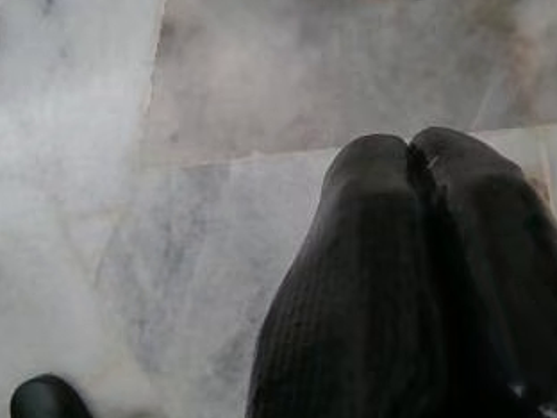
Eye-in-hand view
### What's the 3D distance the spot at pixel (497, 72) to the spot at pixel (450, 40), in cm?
5.3

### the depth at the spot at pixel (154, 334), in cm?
71.0

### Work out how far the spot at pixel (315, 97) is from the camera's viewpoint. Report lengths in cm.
68.5

